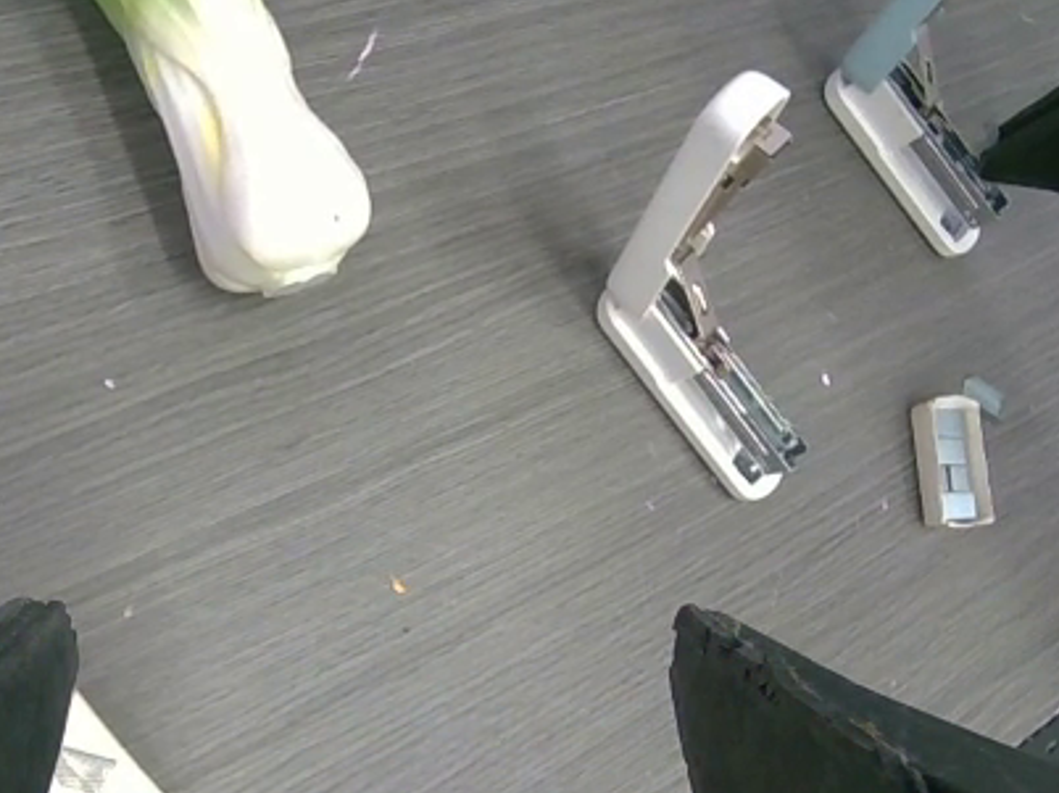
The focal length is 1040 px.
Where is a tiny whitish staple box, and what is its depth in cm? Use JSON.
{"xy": [106, 791], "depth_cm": 29.8}
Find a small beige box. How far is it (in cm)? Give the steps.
Position in the image: (949, 459)
Edges: (944, 396), (960, 527)
Size in the image = sqrt((960 - 944)**2 + (527 - 396)**2) = 132 px
True size ~ 5.9 cm
Depth = focal length * true size / size in the image = 1040 * 5.9 / 132 = 46.5 cm
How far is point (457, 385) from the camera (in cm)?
37.9
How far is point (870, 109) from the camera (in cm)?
46.3
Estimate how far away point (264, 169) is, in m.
0.30
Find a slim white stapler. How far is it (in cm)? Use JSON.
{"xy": [699, 288], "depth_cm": 37.3}
